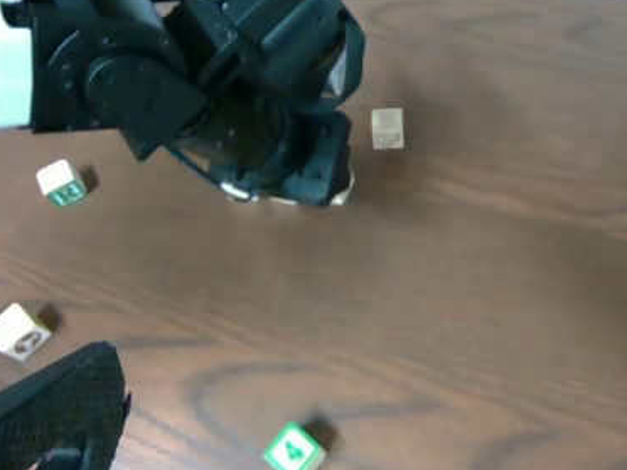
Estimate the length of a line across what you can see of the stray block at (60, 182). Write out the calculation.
Real size ~ 4.1 cm
Edge pixels: (52, 165), (71, 203)
Size in pixels = sqrt((71 - 52)**2 + (203 - 165)**2) = 42 px
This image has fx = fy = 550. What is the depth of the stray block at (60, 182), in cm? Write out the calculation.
Depth = focal length * real size / size in pixels = 550 * 4.1 / 42 = 53.7 cm
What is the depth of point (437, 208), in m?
0.518
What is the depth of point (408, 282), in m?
0.479
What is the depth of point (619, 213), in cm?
50.0
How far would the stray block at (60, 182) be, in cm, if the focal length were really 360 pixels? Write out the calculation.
Depth = focal length * real size / size in pixels = 360 * 4.1 / 42 = 35.1 cm
